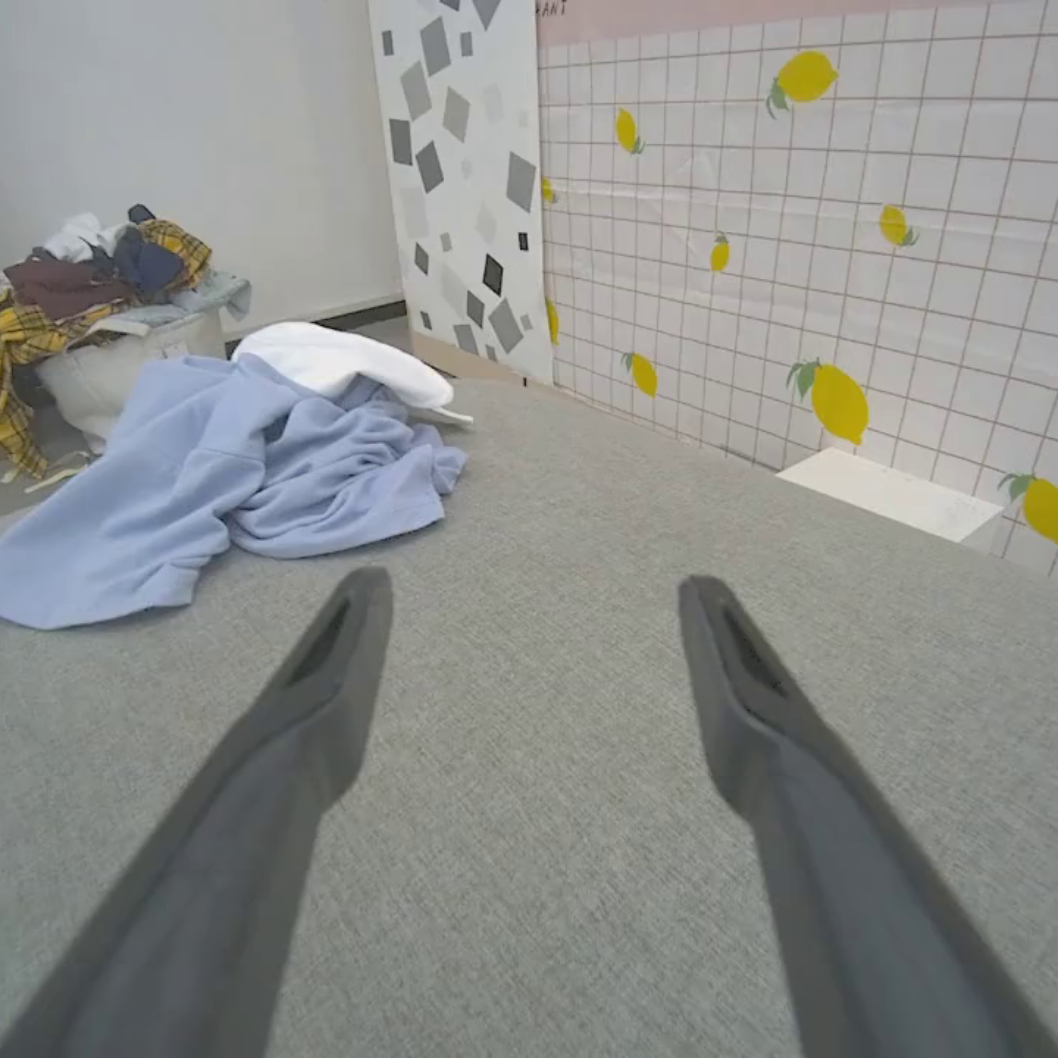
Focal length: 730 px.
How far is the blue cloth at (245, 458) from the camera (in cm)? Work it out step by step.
True size ≈ 22.8 cm
Edge pixels: (3, 537), (402, 408)
Apparent size = √((402 − 3)² + (537 − 408)²) = 419 px
Distance = focal length × true size / apparent size = 730 × 22.8 / 419 = 39.7 cm
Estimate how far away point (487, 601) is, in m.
0.333
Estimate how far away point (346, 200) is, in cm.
192.0
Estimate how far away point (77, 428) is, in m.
1.573
